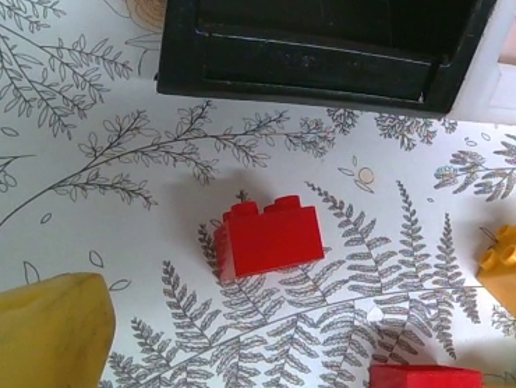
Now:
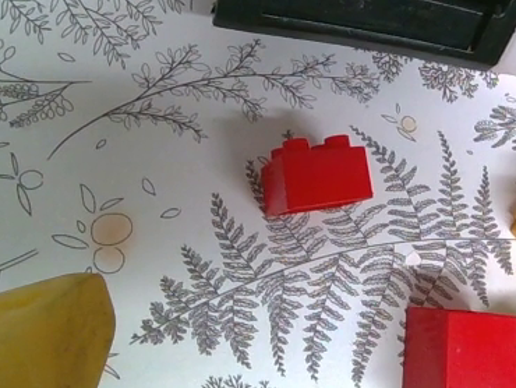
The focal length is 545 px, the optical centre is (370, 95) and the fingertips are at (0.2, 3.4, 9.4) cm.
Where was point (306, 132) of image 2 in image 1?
[258, 192]
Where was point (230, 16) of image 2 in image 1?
[173, 83]
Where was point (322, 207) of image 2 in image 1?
[276, 269]
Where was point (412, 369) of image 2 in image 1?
out of view
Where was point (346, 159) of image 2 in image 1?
[296, 220]
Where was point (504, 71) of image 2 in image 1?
[457, 118]
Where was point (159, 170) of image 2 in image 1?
[107, 242]
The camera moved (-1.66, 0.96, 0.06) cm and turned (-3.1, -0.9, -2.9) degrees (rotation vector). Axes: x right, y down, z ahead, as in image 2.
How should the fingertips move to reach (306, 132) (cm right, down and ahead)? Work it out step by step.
In image 1: (258, 192)
Lens distortion: small
Without the rotation = (258, 192) rotated by (3.1, 0.9, 2.9) degrees = (264, 156)
Parallax in x = 264 - 306 = -42 px
Pixels from centre = 264 - 370 = -106 px
Depth = (focal length * move right - pixels from centre * move ahead) / parallax = (545 * (-1.66) - (-106) * 0.06) / (-42) = (-904.7 - (-6.36)) / (-42) = -898.34 / (-42) = 21.4 cm
Right of the camera = (x - centre x) * depth / focal length = (306 - 370) * 21.4 / 545 = -2.5 cm
Down from the camera = (y - centre y) * depth / focal length = (132 - 95) * 21.4 / 545 = 1.5 cm
Offset = (right, down, depth) - fingertips = (-2.5, 1.5, 21.4) - (0.2, 3.4, 9.4) = (-2.7, -1.9, 12.0) cm
Is that point where the fingertips would close? no
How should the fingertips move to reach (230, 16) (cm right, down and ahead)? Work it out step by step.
In image 1: (173, 83)
Lens distortion: small
Without the rotation = (173, 83) rotated by (3.1, 0.9, 2.9) degrees = (184, 44)
Parallax in x = 184 - 230 = -46 px
Pixels from centre = 184 - 370 = -186 px
Depth = (focal length * move right - pixels from centre * move ahead) / parallax = (545 * (-1.66) - (-186) * 0.06) / (-46) = (-904.7 - (-11.16)) / (-46) = -893.54 / (-46) = 19.4 cm
Right of the camera = (x - centre x) * depth / focal length = (230 - 370) * 19.4 / 545 = -5.0 cm
Down from the camera = (y - centre y) * depth / focal length = (16 - 95) * 19.4 / 545 = -2.8 cm
Offset = (right, down, depth) - fingertips = (-5.0, -2.8, 19.4) - (0.2, 3.4, 9.4) = (-5.2, -6.2, 10.0) cm
Is that point where the fingertips would close? no
